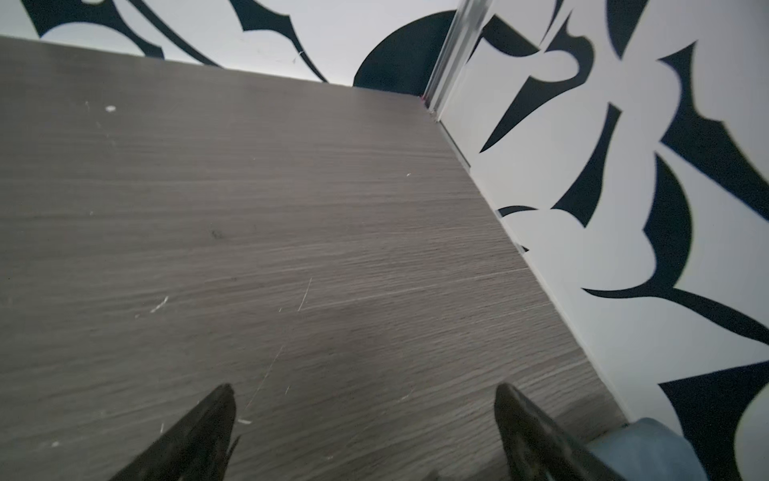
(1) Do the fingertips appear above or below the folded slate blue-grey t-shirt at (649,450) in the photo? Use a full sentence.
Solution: The fingertips appear above the folded slate blue-grey t-shirt at (649,450) in the photo.
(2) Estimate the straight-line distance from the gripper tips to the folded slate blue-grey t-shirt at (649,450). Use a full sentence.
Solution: From the fingertips, the distance to the folded slate blue-grey t-shirt at (649,450) comes to 20.9 centimetres.
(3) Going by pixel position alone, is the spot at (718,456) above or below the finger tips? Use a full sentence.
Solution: In the camera image, the spot at (718,456) is below the finger tips.
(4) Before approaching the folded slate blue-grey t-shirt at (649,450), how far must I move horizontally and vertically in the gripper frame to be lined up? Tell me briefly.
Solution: Move 18.1 centimetres right and 9.9 centimetres down.
